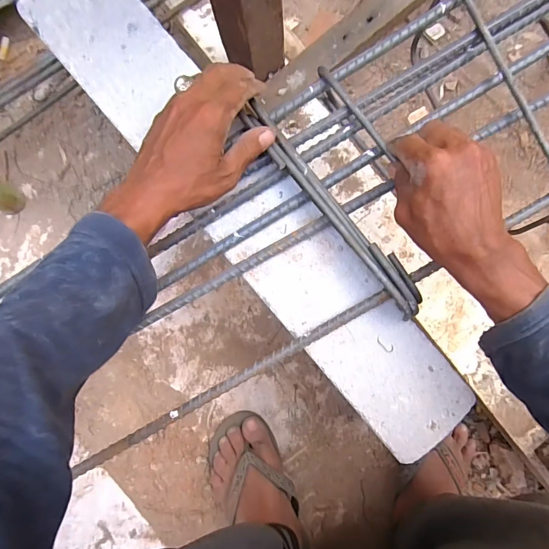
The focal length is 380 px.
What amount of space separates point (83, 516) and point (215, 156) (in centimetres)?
56.1

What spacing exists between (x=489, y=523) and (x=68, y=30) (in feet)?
1.892

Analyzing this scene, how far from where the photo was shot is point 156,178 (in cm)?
30.3

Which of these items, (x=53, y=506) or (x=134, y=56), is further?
(x=134, y=56)

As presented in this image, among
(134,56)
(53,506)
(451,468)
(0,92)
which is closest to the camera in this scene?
(53,506)

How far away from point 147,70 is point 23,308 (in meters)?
0.267

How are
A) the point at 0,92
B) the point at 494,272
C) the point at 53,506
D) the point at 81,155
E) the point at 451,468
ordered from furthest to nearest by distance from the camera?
the point at 81,155 > the point at 0,92 > the point at 451,468 > the point at 494,272 > the point at 53,506

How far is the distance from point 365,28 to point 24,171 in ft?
1.711

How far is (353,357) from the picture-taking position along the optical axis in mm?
354

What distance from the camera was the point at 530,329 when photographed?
260mm

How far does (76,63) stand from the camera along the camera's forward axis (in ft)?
1.319

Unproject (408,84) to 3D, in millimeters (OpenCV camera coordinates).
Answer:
(130, -179, 374)

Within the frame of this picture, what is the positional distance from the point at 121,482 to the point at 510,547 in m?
0.516

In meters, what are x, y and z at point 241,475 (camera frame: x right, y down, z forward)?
(-0.043, 0.276, 0.498)

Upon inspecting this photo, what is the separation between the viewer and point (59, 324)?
10.03 inches

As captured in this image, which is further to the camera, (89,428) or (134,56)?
(89,428)

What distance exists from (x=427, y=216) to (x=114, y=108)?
1.018 ft

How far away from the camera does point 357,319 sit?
1.174ft

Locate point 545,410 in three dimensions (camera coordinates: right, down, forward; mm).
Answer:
(215, 109, 278)

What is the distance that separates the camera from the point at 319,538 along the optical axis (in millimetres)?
520

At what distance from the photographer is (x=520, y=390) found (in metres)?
0.294

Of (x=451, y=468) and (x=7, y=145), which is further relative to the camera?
(x=7, y=145)

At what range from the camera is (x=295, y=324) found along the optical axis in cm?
36.1
